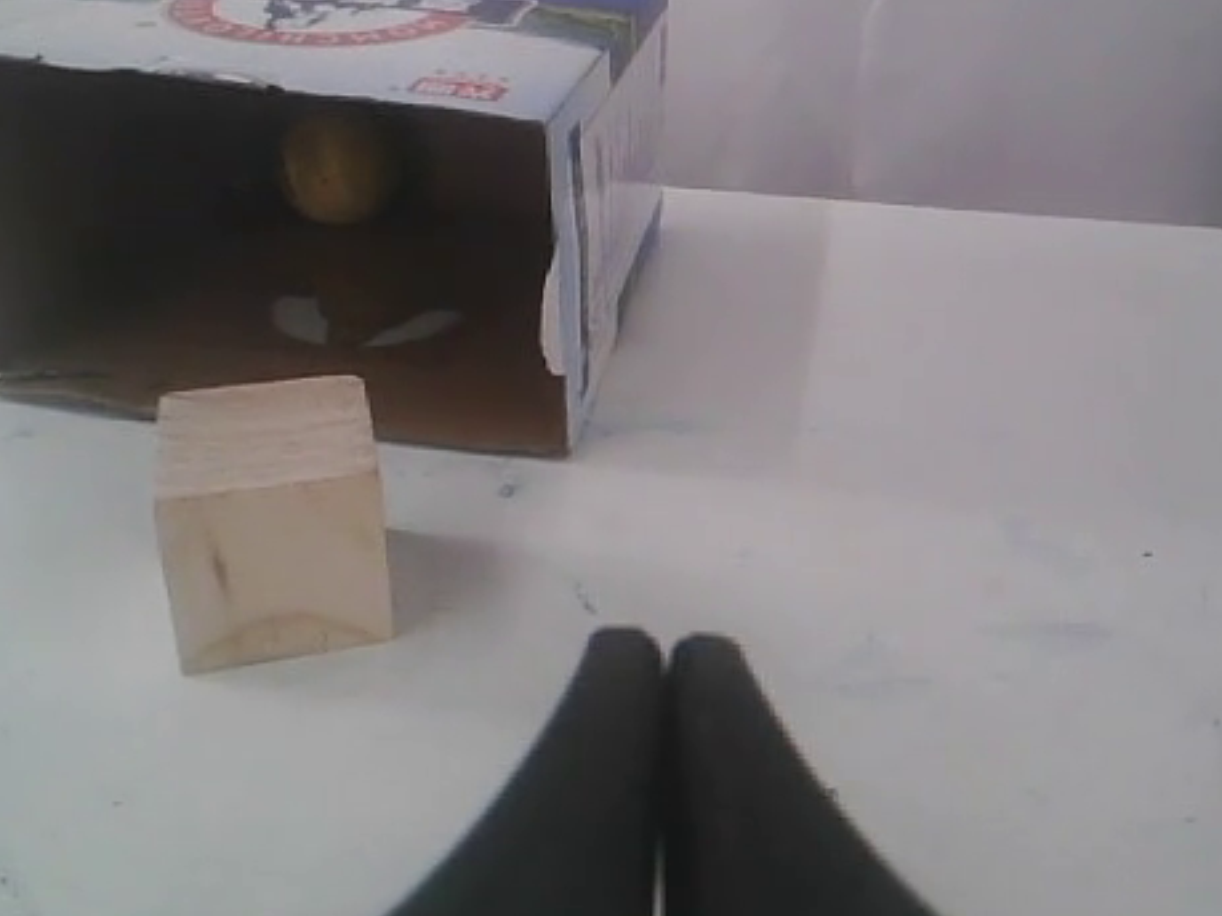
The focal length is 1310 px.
A puck slides from the yellow tennis ball horizontally toward the right border of the image. Will it go over the image's central vertical line?
A. no B. yes
B. yes
Mirror this picture across its vertical midline: is the pale wooden cube near (270,493) now left or right of centre?
A. right B. left
A. right
Is it true that the pale wooden cube near (270,493) is closer to the camera than the yellow tennis ball?
A. no B. yes
B. yes
